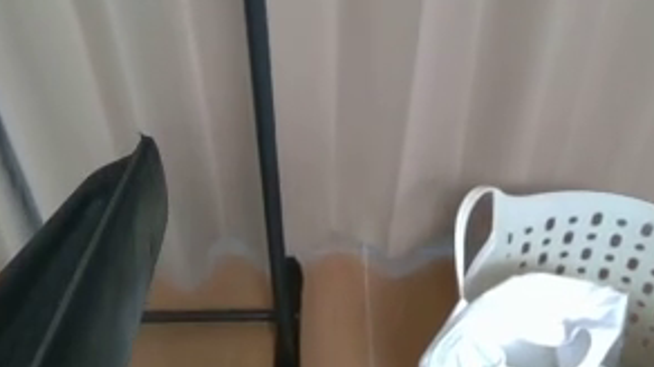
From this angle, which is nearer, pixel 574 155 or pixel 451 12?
pixel 451 12

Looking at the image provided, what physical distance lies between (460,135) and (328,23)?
27.9 centimetres

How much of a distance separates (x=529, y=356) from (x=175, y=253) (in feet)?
2.20

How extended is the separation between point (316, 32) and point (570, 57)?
0.36m

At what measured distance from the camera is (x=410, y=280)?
1306mm

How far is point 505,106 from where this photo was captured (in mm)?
1087

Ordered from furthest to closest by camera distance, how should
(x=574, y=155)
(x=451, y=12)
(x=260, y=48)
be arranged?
(x=574, y=155)
(x=451, y=12)
(x=260, y=48)

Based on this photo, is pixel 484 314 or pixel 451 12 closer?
pixel 484 314

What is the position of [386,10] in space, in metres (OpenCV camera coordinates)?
(0.084, -0.234, 0.995)

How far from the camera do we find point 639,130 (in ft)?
3.71

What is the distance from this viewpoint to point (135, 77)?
101.4 cm

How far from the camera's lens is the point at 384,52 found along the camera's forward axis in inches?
40.86

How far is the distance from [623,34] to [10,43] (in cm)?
82.8

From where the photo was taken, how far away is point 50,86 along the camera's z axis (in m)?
1.05

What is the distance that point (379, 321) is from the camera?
4.055 feet

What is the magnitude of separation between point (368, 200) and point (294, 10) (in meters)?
0.39

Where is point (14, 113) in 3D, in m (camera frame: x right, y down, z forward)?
(-0.428, -0.097, 1.049)

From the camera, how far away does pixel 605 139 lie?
1.15 m

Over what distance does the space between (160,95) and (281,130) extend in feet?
0.59

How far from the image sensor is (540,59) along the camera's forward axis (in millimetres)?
1002

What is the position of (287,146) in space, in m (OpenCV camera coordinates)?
(-0.056, -0.056, 1.136)

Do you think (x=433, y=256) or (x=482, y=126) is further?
(x=433, y=256)

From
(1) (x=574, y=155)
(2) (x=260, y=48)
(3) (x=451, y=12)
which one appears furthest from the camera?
(1) (x=574, y=155)
